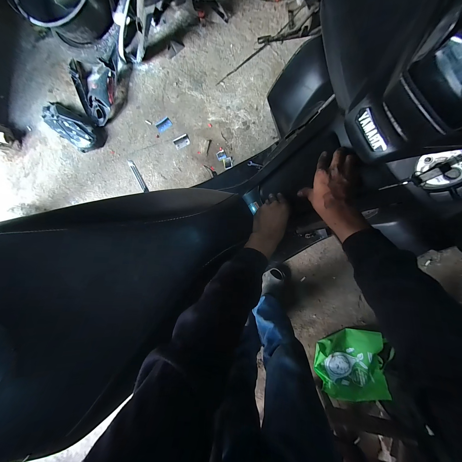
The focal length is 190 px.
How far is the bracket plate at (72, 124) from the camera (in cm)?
113.1
